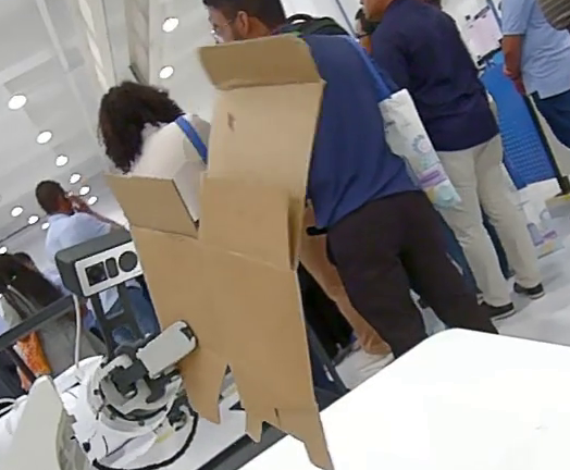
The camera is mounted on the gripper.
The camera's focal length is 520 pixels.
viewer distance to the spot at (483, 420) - 563 mm
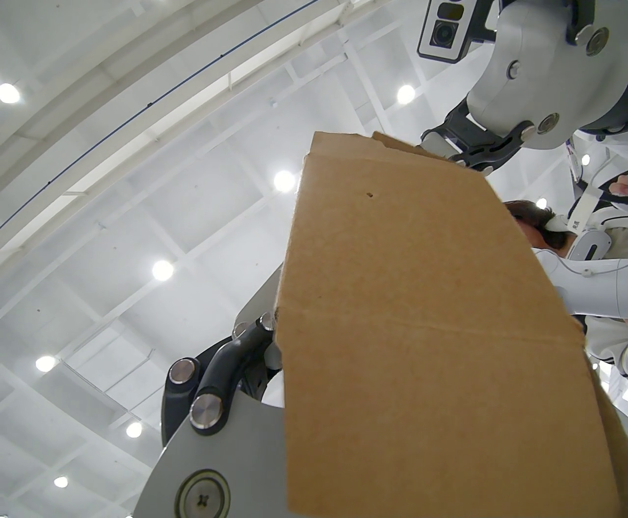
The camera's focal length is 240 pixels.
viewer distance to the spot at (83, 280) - 3574 mm
